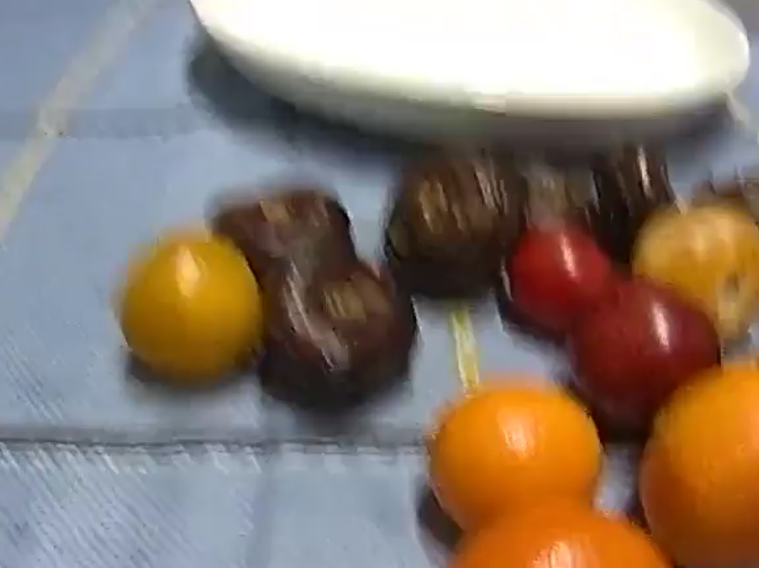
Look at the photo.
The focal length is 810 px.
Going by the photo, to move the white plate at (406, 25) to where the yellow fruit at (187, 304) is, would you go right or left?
Left
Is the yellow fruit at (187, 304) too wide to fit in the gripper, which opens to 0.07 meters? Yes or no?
No
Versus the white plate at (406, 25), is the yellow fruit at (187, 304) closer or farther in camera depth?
Closer
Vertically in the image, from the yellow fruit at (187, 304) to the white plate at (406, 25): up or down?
Up
